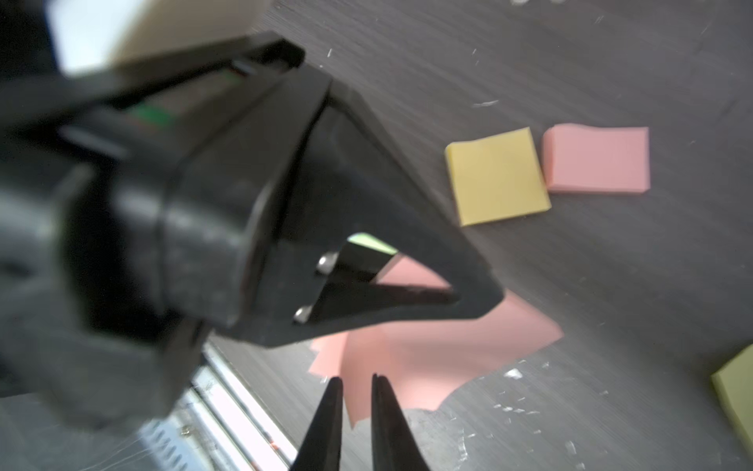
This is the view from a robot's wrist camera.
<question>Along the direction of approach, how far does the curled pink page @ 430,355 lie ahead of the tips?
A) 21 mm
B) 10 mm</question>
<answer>A</answer>
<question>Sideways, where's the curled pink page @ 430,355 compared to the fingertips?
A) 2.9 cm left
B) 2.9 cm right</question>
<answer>B</answer>
